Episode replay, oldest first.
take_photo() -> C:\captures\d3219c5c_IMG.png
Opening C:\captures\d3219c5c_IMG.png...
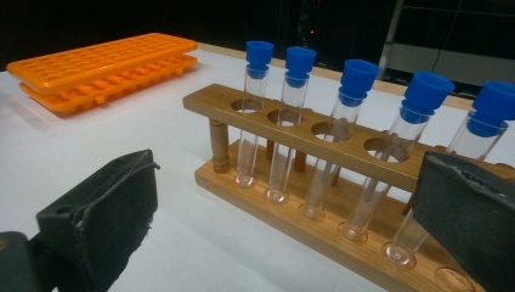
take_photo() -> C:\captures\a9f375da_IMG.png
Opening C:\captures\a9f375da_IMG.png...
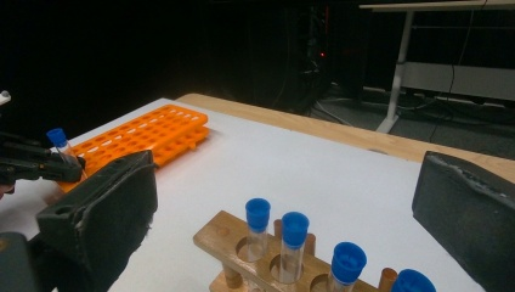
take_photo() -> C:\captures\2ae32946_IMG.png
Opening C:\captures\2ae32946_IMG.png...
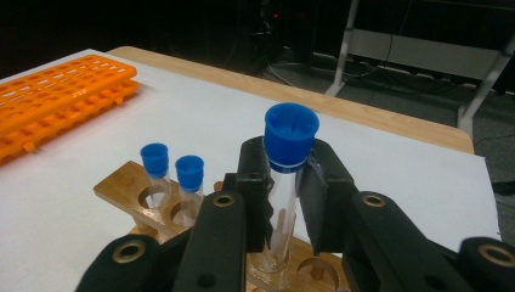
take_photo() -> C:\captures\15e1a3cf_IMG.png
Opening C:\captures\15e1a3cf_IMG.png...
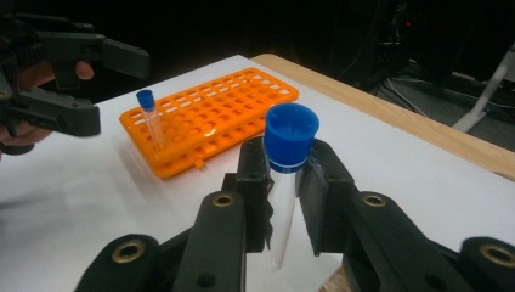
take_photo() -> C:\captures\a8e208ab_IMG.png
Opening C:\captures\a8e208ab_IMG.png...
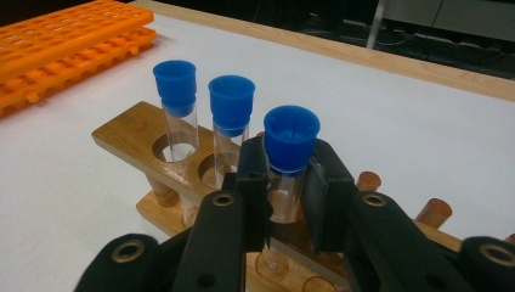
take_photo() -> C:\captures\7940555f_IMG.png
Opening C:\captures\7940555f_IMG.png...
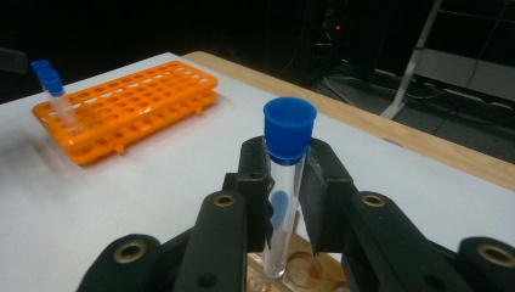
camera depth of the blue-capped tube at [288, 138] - 7.1 cm
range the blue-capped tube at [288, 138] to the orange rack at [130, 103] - 36.6 cm
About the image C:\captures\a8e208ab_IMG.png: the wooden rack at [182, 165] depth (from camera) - 12.1 cm
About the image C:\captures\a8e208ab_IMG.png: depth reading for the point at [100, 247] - 18.2 cm
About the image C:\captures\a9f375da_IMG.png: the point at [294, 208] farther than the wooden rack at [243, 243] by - 13.3 cm
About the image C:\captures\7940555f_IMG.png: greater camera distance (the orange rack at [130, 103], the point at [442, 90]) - the point at [442, 90]
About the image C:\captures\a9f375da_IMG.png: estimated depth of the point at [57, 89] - 101.9 cm
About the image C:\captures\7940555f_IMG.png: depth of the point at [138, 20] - 124.2 cm
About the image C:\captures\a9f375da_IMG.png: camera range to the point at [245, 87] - 172.7 cm
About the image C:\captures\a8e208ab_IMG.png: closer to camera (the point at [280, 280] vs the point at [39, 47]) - the point at [280, 280]
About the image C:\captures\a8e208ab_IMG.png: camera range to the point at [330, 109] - 28.5 cm
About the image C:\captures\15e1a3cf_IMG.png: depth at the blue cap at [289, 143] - 7.0 cm
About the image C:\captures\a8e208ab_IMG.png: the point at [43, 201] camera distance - 21.0 cm
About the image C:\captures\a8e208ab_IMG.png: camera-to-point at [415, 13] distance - 138.9 cm
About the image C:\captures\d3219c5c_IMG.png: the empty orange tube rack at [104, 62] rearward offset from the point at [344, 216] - 17.8 cm
